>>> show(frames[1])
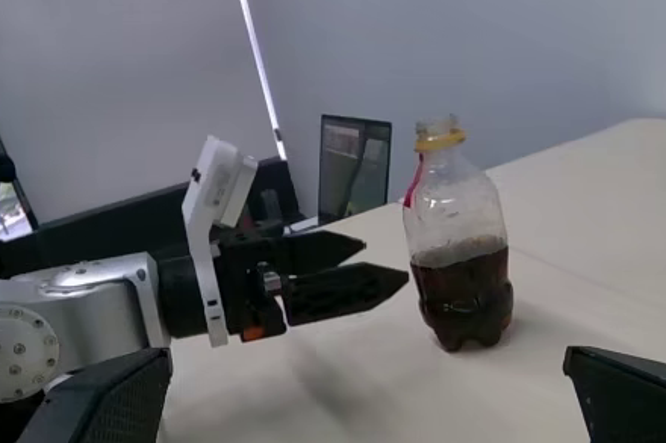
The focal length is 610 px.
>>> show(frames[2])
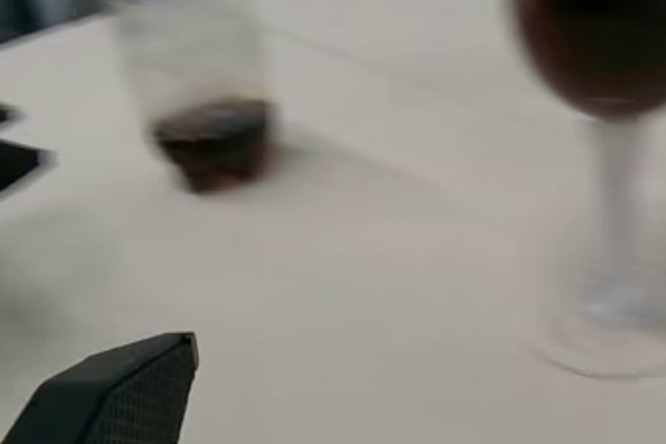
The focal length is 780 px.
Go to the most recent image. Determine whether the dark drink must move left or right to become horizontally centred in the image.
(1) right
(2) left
(1) right
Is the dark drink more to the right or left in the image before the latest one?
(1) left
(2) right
(2) right
